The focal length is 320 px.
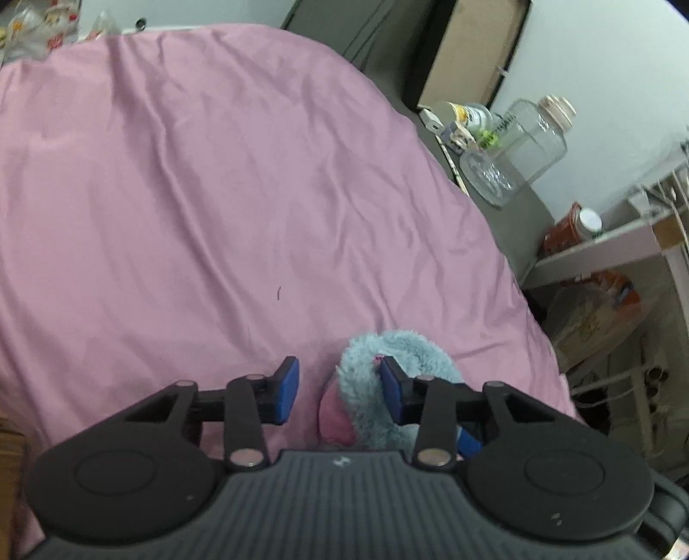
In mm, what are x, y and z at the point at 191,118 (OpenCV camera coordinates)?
(-122, -138, 215)

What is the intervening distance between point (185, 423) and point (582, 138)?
2.920 ft

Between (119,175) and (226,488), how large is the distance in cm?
21.0

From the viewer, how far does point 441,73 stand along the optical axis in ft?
1.57

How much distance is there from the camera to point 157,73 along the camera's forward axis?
21.4cm

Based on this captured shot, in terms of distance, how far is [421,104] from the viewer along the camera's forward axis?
50.3 centimetres

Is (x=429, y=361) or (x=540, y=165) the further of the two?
(x=540, y=165)

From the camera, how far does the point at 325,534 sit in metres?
0.04

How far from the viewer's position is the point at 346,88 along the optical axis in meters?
0.34

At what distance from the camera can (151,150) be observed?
0.615 feet

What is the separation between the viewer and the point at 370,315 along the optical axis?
8.76 inches

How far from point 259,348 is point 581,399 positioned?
31.87 inches

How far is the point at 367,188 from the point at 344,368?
177 mm

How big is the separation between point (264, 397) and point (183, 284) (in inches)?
3.94

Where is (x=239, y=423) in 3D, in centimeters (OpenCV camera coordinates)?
(-2.6, 3.4, 7.3)

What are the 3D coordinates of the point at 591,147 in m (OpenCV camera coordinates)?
(0.609, -0.340, 0.545)

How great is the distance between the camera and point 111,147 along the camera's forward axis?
0.17m

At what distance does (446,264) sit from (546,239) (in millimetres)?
385

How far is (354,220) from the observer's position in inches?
9.83

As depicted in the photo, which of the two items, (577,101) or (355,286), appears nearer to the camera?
(355,286)

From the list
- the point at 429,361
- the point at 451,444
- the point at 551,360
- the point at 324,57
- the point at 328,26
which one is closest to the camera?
the point at 451,444

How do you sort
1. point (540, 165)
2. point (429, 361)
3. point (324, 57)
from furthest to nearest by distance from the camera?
point (540, 165) > point (324, 57) > point (429, 361)
